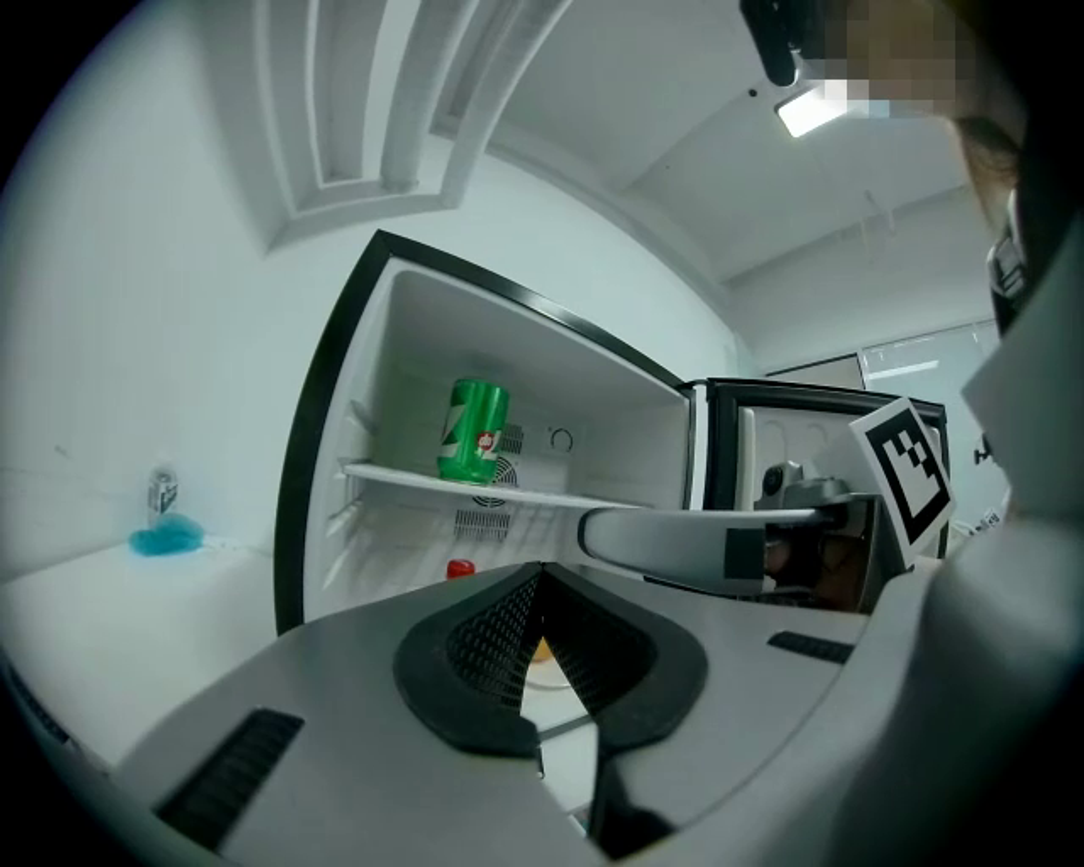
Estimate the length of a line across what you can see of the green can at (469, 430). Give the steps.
Physical size ≈ 5.8 cm
Opposite edges: (446, 425), (500, 438)
Size in the image = √((500 − 446)² + (438 − 425)²) = 56 px
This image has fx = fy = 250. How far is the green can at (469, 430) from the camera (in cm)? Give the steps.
Depth = focal length × physical size / size in the image = 250 × 5.8 / 56 = 25.9 cm
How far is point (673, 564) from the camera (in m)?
0.07
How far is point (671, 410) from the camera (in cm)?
34.1
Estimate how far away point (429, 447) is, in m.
0.35
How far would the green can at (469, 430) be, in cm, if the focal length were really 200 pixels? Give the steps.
Depth = focal length × physical size / size in the image = 200 × 5.8 / 56 = 20.7 cm
